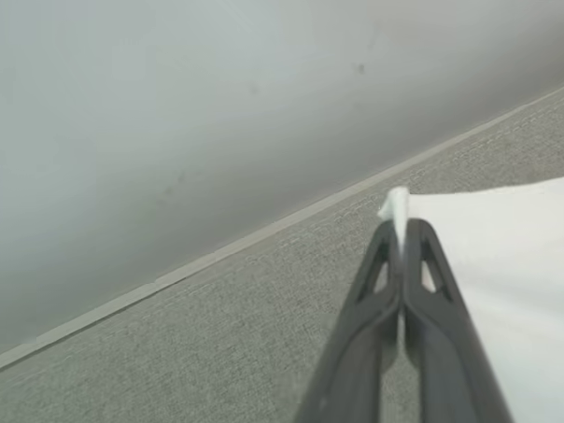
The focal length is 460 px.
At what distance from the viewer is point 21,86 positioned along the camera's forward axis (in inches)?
10.74

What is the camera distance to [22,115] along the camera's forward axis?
0.289 metres

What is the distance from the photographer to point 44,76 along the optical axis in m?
0.271

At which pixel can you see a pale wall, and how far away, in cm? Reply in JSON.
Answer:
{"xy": [77, 51], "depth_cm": 26.5}

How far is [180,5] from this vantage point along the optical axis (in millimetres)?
258

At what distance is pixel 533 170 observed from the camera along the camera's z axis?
0.678ft

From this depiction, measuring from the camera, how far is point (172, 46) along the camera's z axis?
27.9cm

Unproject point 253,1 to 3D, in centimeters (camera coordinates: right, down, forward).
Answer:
(-1.7, -12.2, 26.9)

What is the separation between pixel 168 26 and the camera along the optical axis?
267 millimetres

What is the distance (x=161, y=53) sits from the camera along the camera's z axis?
0.282m
